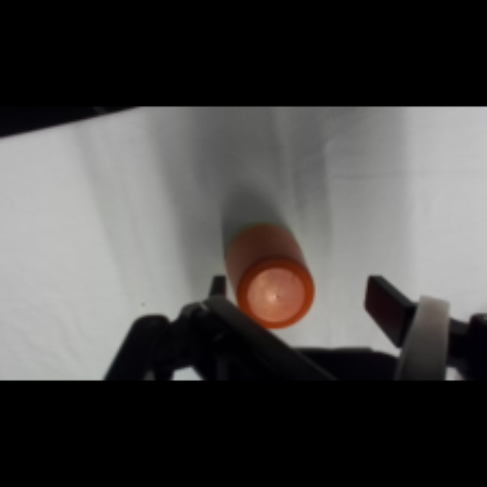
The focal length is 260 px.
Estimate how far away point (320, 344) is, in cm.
30.9
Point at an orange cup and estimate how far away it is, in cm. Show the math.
Location: (270, 279)
Edges: (235, 289), (305, 263)
Size in pixels = √((305 - 235)² + (289 - 263)²) = 75 px
True size ≈ 5.4 cm
Distance from the camera = focal length · true size / size in pixels = 260 · 5.4 / 75 = 18.7 cm
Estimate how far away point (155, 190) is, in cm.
25.8
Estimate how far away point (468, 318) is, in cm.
31.0
